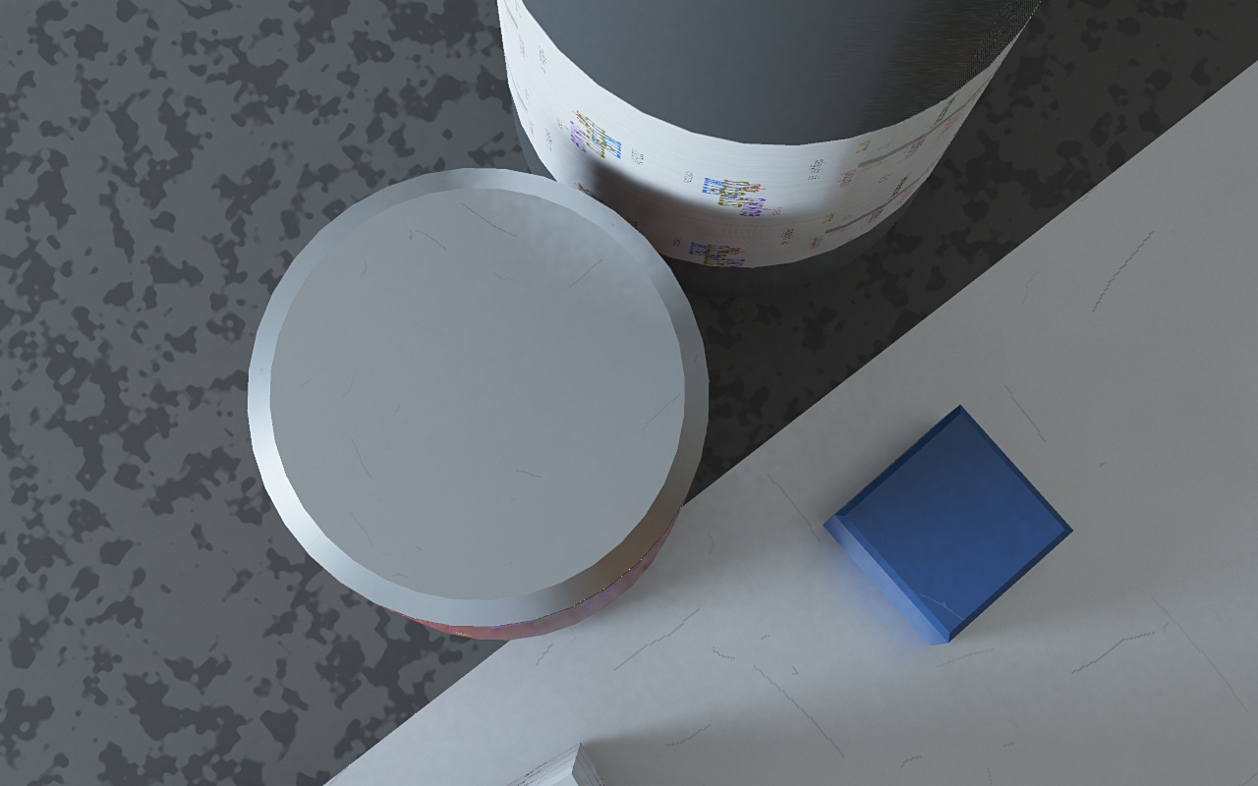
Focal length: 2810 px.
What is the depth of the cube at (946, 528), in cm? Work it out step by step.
Actual span ≈ 3.7 cm
Edges: (879, 589), (1016, 467)
Span in the image = √((1016 − 879)² + (589 − 467)²) = 183 px
Depth = focal length × actual span / span in the image = 2810 × 3.7 / 183 = 56.8 cm
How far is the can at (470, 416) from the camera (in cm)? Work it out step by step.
Actual span ≈ 7.3 cm
Edges: (392, 610), (564, 185)
Span in the image = √((564 − 392)² + (610 − 185)²) = 458 px
Depth = focal length × actual span / span in the image = 2810 × 7.3 / 458 = 44.8 cm
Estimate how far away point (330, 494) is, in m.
0.44
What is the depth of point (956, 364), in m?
0.56
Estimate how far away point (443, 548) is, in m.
0.44
